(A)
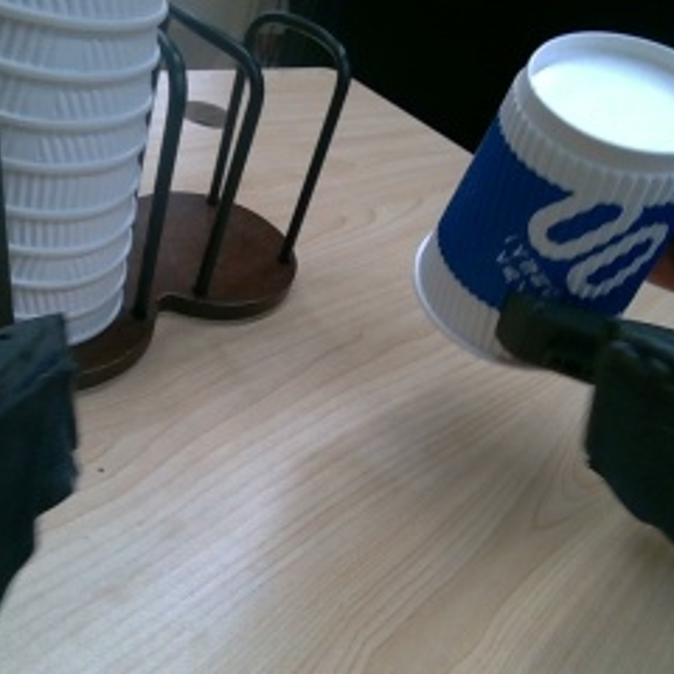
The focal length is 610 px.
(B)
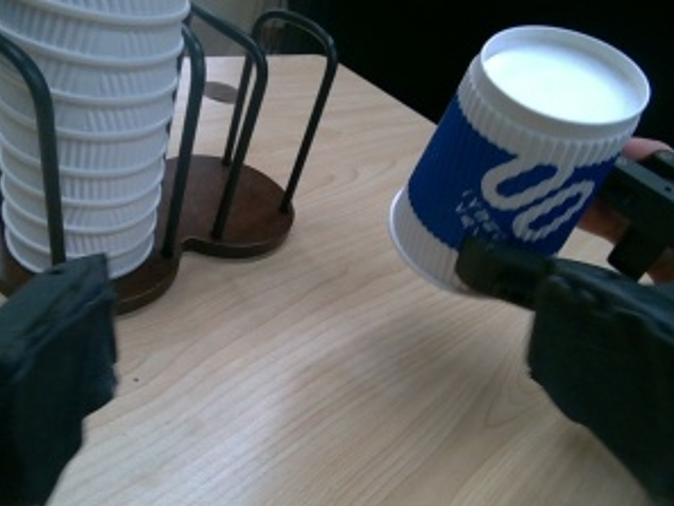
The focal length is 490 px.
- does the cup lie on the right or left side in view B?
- right
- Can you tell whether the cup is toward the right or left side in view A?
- right
